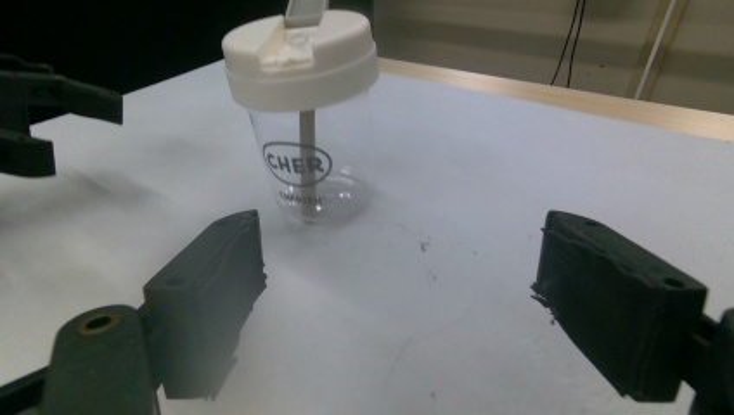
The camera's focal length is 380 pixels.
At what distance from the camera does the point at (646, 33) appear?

114.1 centimetres

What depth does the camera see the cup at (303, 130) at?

19.5 centimetres

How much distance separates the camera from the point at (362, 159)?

22.9 centimetres

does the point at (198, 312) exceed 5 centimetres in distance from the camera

Yes

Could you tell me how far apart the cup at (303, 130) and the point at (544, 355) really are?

15.6 centimetres

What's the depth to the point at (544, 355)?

16.6 centimetres

